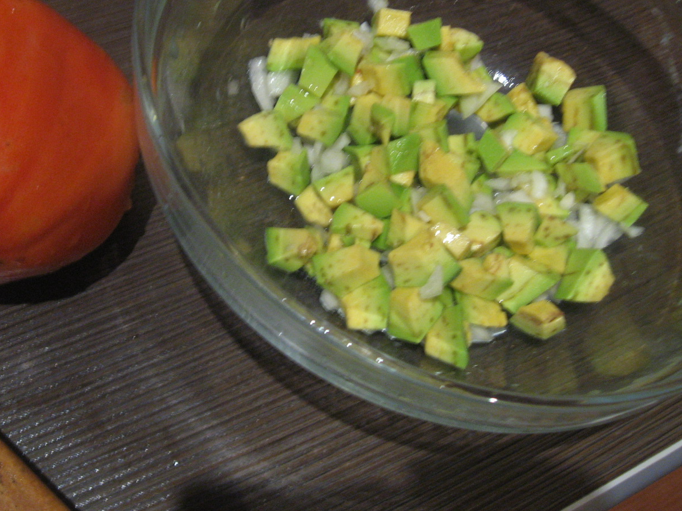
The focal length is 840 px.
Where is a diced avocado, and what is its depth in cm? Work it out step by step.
Pixel: (448, 337)
Edges: (448, 301), (450, 364)
Apparent span = √((450 − 448)² + (364 − 301)²) = 63 px
True span ≈ 2.1 cm
Distance from the camera = focal length × true span ÷ apparent span = 840 × 2.1 ÷ 63 = 28.0 cm
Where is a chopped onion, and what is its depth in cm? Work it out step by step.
Pixel: (259, 82)
Edges: (255, 58), (265, 110)
Apparent span = √((265 − 255)² + (110 − 58)²) = 53 px
True span ≈ 2.0 cm
Distance from the camera = focal length × true span ÷ apparent span = 840 × 2.0 ÷ 53 = 31.7 cm
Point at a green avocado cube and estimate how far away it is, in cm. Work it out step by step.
Pixel: (420, 260)
Edges: (390, 266), (452, 256)
Apparent span = √((452 − 390)² + (266 − 256)²) = 63 px
True span ≈ 2.2 cm
Distance from the camera = focal length × true span ÷ apparent span = 840 × 2.2 ÷ 63 = 29.3 cm
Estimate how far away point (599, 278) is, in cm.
30.0
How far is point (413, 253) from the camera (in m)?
0.285
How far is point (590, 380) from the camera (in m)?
0.291
